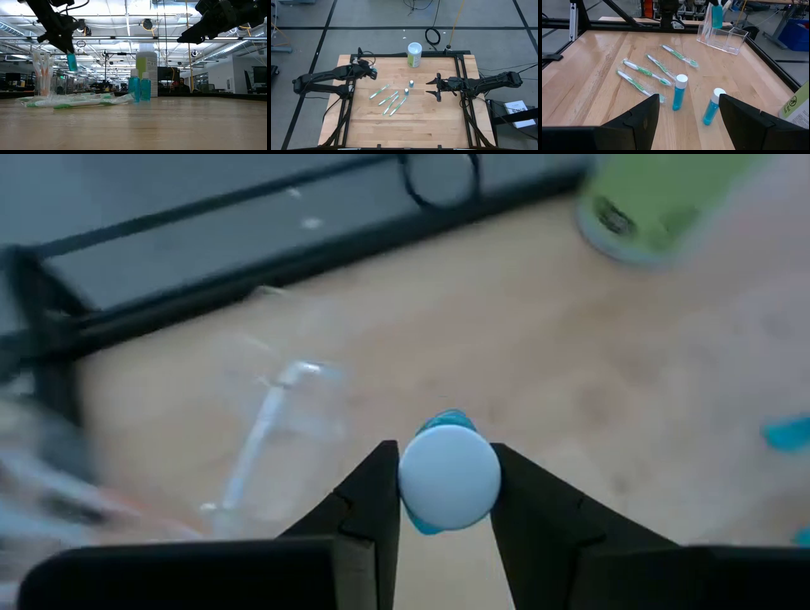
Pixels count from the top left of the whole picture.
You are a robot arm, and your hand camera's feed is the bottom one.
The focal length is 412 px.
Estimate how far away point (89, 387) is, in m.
0.291
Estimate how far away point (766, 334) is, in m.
0.340
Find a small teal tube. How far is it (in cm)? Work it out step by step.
Location: (446, 480)
Endpoints: (423, 426), (472, 524)
Span in pixels = sqrt((472 - 423)^2 + (524 - 426)^2) = 110 px
Actual span: about 2.3 cm
Distance = focal length * actual span / span in pixels = 412 * 2.3 / 110 = 8.6 cm
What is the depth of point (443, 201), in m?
0.361
